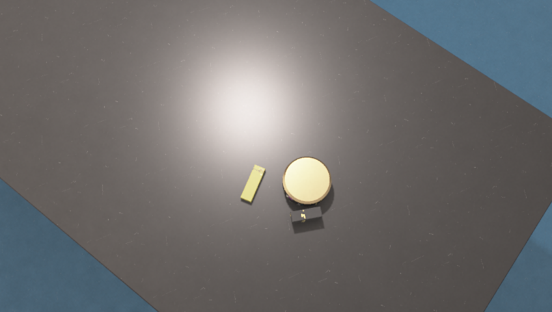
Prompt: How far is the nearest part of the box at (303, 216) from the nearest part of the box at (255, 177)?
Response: Around 7.1 centimeters.

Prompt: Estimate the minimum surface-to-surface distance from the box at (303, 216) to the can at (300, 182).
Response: Around 0.7 centimeters.

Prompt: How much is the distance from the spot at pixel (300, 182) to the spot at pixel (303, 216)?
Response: Around 5.8 centimeters.

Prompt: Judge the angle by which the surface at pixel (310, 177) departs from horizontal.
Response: Around 0 degrees.

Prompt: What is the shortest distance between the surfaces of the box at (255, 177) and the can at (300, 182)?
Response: Around 3.5 centimeters.

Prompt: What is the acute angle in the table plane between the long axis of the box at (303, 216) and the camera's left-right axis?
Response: Around 10 degrees.

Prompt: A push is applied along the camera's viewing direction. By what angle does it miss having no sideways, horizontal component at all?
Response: Around 16 degrees.

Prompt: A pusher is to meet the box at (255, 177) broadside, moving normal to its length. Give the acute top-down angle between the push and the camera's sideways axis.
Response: Around 21 degrees.

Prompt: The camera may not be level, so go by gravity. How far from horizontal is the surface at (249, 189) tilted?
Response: Around 0 degrees.

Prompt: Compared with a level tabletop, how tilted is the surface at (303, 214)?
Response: Around 0 degrees.

